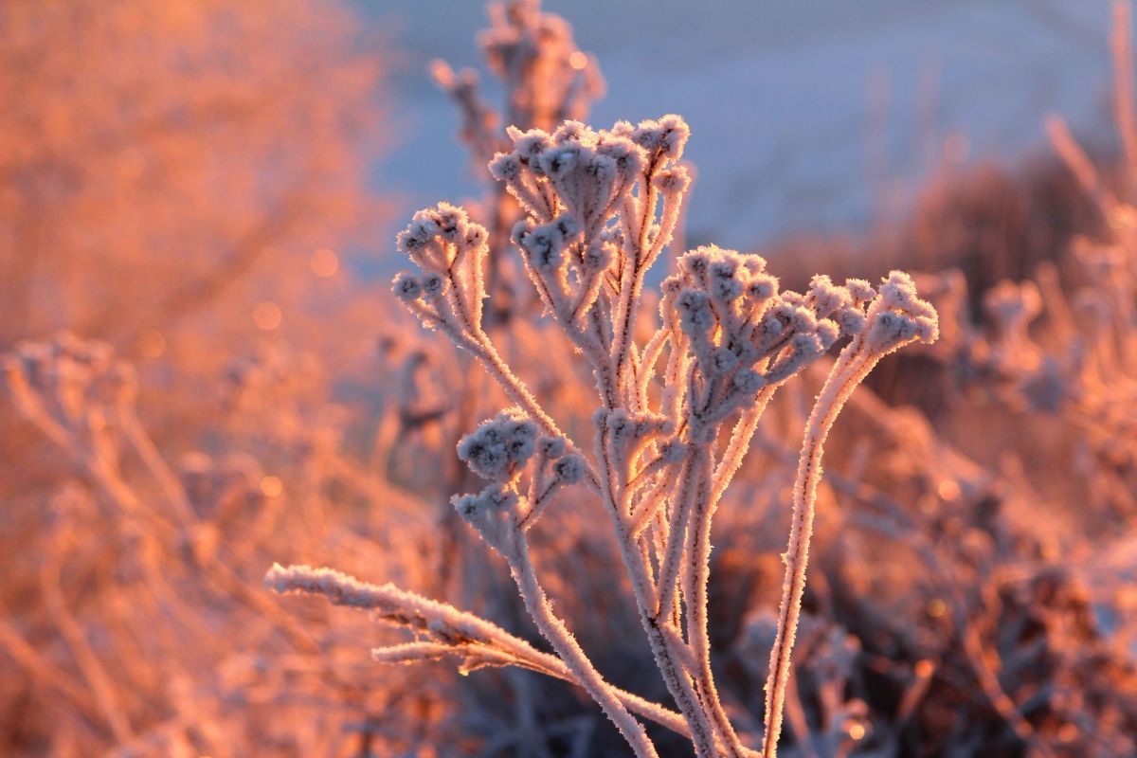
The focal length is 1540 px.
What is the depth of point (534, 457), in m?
0.34
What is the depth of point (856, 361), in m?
0.34
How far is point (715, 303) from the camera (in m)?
0.33
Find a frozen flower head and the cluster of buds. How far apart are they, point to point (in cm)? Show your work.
Frozen flower head: pixel (569, 171), depth: about 32.0 cm
Cluster of buds: pixel (595, 223), depth: about 32.8 cm
Difference in the image plane: about 1.1 cm
Depth difference = 32.8 - 32.0 = 0.8 cm
Distance = sqrt(difference in the image plane^2 + depth difference^2) = sqrt(1.1^2 + 0.8^2) = 1.4 cm
